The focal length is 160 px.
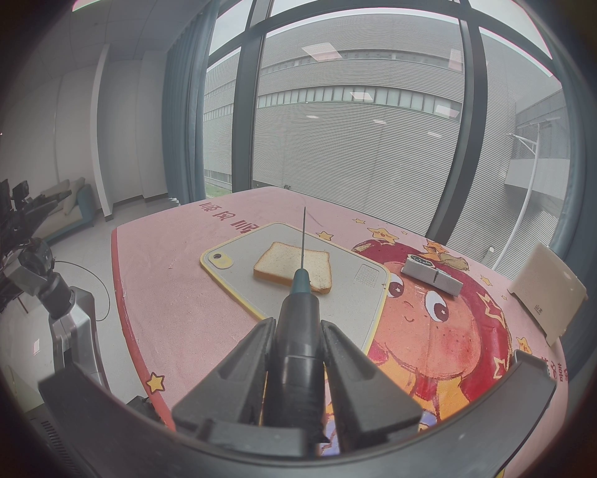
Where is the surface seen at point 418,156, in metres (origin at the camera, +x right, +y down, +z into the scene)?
(0.606, -0.416, 0.647)

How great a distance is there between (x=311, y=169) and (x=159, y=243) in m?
0.989

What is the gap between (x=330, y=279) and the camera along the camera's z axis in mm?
213

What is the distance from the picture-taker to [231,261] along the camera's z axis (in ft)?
0.777

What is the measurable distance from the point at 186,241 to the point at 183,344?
203 mm

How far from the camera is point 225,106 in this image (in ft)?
4.036

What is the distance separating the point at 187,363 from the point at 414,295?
0.305 metres

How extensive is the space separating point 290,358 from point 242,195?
0.554m

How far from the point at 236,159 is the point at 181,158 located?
32.89 inches

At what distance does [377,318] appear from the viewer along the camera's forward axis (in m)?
0.175

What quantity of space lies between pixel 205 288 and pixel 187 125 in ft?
6.451

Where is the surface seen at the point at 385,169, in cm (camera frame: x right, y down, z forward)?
(47.4, -37.7, 77.5)

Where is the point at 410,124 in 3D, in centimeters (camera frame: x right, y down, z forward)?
(56.5, -57.4, 60.3)

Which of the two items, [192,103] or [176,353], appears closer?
[176,353]

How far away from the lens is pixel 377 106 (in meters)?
0.657

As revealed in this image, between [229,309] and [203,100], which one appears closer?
[229,309]

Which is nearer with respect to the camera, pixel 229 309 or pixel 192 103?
pixel 229 309

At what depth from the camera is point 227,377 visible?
0.045m

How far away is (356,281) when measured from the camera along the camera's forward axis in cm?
23.1

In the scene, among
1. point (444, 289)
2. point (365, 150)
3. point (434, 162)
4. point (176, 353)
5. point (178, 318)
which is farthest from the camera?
point (365, 150)

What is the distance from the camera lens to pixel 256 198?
533 mm

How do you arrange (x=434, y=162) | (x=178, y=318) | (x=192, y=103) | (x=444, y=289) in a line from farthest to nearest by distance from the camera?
(x=192, y=103) > (x=434, y=162) > (x=444, y=289) > (x=178, y=318)

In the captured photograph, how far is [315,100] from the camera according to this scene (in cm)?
83.0
